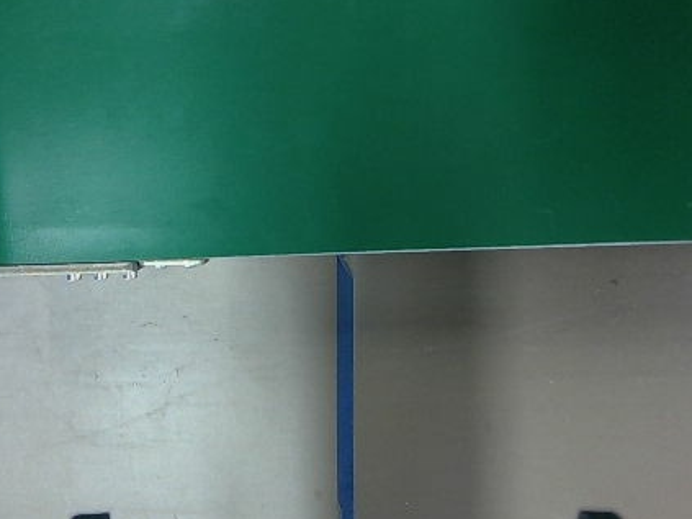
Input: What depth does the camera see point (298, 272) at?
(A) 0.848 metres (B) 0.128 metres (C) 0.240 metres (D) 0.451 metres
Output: D
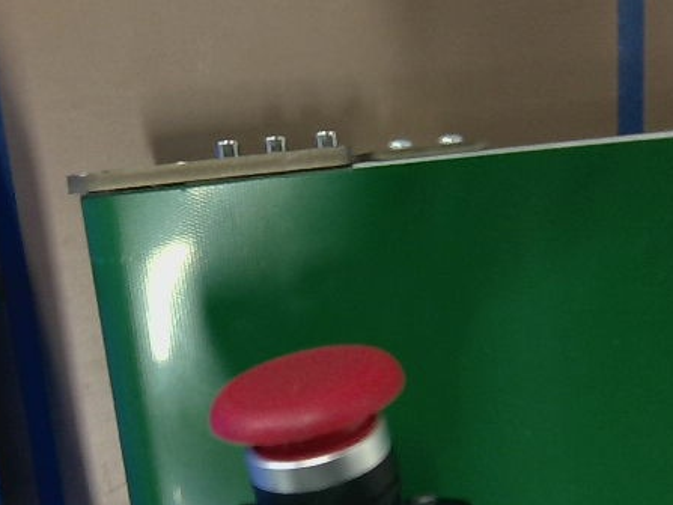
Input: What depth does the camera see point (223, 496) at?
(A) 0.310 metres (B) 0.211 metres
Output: B
